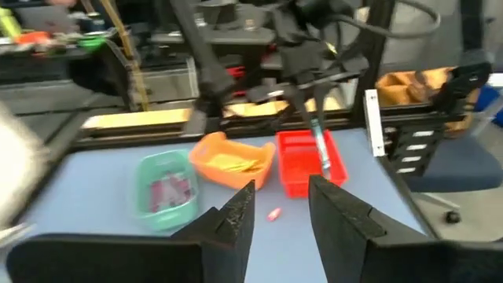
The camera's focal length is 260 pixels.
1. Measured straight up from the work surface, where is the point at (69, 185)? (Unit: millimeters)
0 millimeters
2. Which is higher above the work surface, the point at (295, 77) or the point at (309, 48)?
The point at (309, 48)
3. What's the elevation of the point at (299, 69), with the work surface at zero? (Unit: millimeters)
239 millimeters
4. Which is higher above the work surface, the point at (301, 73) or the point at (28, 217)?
The point at (301, 73)
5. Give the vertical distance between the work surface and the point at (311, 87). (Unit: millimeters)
210 millimeters
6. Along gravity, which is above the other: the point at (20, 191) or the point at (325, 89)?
The point at (325, 89)
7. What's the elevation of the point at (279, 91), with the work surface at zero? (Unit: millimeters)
199 millimeters
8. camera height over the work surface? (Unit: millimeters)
382 millimeters
